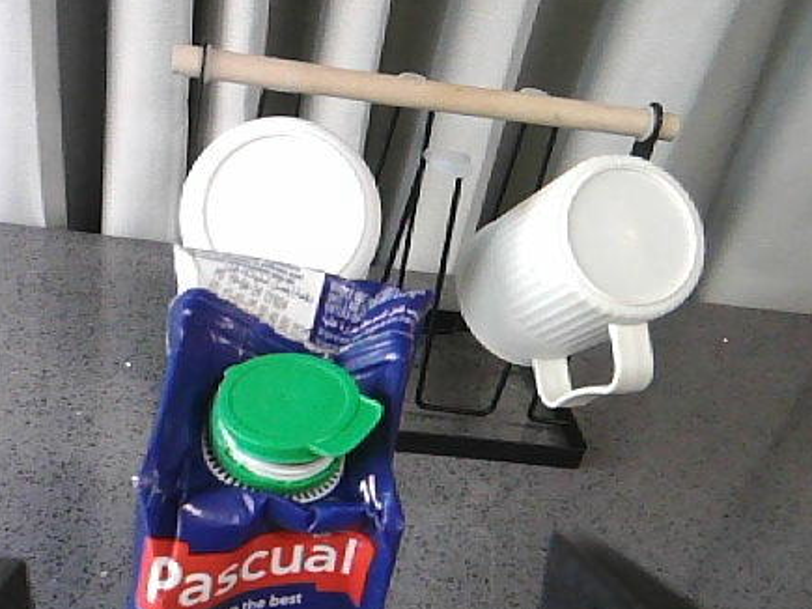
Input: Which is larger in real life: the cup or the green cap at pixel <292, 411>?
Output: The cup.
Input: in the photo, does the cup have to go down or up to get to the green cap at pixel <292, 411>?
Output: Down.
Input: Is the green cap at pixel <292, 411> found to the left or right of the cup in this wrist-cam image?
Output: Left.
